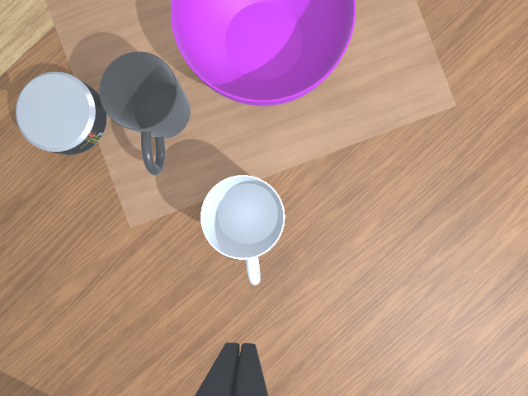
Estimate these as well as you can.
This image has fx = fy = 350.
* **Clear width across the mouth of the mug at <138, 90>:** 0.07 metres
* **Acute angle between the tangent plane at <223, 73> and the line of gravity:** 51°
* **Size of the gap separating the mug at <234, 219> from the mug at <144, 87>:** 0.06 metres
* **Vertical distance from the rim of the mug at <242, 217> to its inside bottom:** 0.08 metres
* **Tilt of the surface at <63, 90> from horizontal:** 0°
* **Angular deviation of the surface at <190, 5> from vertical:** 28°
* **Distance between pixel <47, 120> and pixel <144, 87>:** 0.11 metres
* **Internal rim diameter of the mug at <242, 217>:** 0.07 metres
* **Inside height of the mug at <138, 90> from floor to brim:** 0.07 metres
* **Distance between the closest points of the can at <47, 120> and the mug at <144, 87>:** 0.03 metres
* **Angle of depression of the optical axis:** 89°
